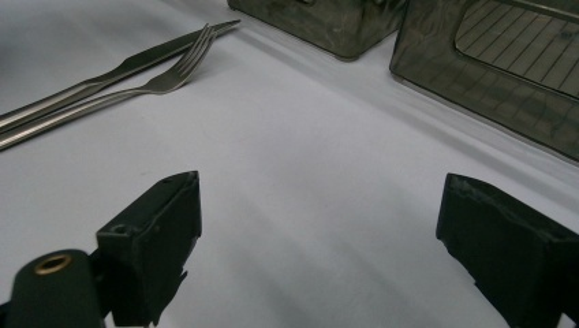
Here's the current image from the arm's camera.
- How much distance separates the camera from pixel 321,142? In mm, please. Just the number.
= 167
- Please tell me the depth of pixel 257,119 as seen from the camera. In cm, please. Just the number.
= 18.2
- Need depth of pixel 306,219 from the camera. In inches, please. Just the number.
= 5.4
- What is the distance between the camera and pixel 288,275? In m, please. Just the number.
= 0.122
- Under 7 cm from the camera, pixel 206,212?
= no
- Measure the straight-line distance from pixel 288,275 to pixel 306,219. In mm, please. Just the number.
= 27
